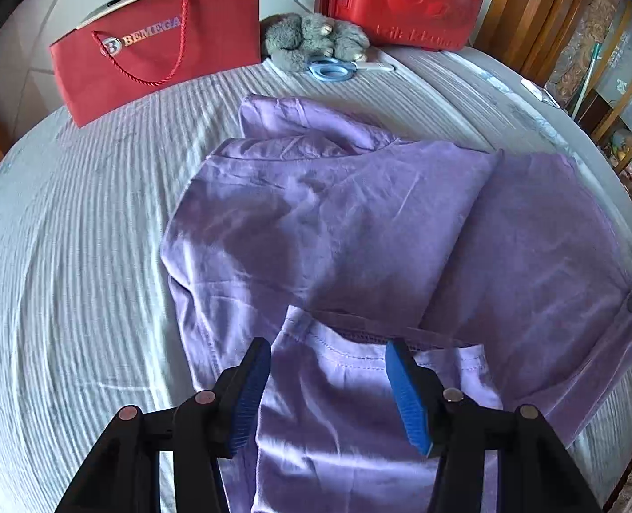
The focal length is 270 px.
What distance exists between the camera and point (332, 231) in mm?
167

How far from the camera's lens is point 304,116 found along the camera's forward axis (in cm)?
20.8

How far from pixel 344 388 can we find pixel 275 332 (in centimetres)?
4.5

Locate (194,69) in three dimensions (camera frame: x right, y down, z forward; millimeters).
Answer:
(-153, -238, 259)

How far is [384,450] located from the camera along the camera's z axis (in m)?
0.102

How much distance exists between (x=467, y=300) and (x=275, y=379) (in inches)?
4.95

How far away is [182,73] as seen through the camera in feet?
0.837

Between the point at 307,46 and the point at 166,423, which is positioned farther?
the point at 307,46

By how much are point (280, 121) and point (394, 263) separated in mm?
150

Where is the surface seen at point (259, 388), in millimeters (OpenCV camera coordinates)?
(-22, 50, 94)

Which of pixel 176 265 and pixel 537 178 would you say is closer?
pixel 176 265

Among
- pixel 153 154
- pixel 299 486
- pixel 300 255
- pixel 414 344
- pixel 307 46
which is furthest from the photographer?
pixel 307 46

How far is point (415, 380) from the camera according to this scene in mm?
81

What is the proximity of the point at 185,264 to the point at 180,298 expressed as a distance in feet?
0.068

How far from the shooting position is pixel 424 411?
0.066m

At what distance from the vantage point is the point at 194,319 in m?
0.140

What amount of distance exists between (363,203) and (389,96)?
0.184m

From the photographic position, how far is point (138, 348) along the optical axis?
135mm

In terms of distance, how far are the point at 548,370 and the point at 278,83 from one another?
37.8 cm

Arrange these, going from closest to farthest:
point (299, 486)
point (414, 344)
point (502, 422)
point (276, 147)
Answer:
point (502, 422), point (299, 486), point (414, 344), point (276, 147)

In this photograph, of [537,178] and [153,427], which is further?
[537,178]

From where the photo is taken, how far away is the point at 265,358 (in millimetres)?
105

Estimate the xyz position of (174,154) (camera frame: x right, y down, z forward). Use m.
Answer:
(-0.125, -0.092, 0.207)
